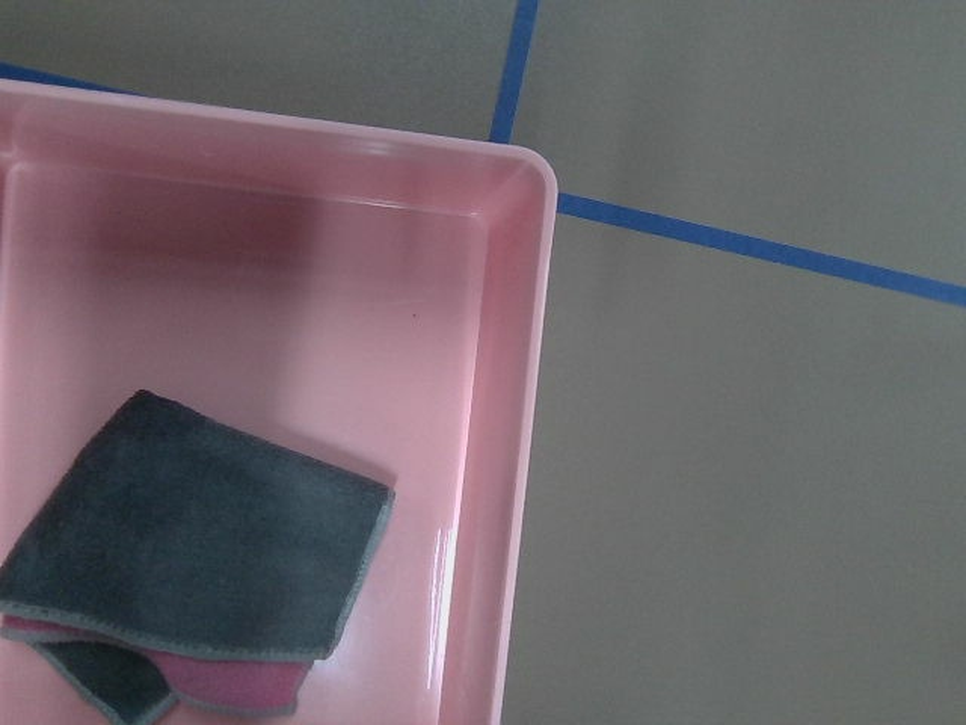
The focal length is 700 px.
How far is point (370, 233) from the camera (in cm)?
33.3
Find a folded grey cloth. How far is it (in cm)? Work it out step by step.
Pixel: (196, 550)
Opposite edges: (34, 519), (338, 639)
Size in the image = sqrt((338 - 34)^2 + (639 - 519)^2) = 327 px
Actual size: about 14.8 cm
Distance from the camera = focal length * actual size / size in the image = 700 * 14.8 / 327 = 31.7 cm
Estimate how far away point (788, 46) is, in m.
0.354
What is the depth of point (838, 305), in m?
0.369
